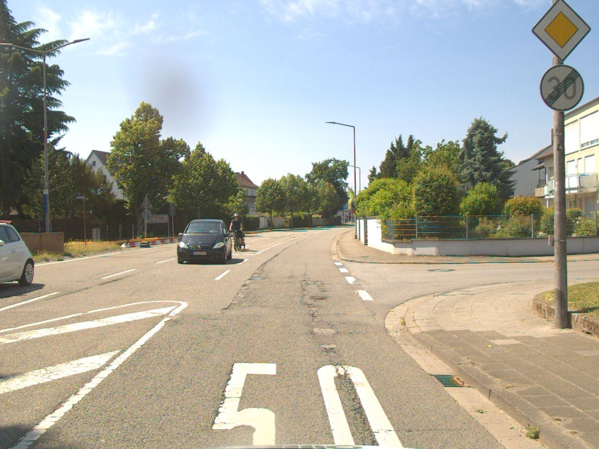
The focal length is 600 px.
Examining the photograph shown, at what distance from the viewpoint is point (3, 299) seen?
470 inches

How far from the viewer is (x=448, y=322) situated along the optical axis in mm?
9074

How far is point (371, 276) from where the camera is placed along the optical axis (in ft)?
53.3

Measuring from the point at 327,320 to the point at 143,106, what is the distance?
4624cm

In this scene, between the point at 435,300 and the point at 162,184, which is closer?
the point at 435,300

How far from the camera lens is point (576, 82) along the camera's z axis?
26.8 feet

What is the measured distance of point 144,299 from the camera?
1192cm

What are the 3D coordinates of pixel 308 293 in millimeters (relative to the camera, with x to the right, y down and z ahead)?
(199, 1414, 12963)

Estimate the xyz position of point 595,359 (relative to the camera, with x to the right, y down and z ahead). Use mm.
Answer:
(3081, 1339, 6386)

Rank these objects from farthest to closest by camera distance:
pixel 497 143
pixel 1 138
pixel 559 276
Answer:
pixel 497 143 > pixel 1 138 > pixel 559 276

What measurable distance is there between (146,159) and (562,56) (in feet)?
146

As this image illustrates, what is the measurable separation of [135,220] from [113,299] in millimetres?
46700

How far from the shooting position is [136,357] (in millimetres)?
6913

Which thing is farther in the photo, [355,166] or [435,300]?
[355,166]

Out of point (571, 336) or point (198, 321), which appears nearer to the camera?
point (571, 336)

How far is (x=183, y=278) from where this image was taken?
1634 centimetres

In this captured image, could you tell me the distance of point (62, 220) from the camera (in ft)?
153

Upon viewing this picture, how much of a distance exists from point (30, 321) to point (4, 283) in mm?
4478

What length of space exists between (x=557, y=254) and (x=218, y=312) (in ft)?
56.2

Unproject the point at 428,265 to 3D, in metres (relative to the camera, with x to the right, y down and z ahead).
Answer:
(4.17, 1.26, 19.65)

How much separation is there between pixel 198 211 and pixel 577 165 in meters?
36.3

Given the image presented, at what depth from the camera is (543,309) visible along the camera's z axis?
919cm

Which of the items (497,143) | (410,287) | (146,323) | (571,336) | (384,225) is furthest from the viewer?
(497,143)
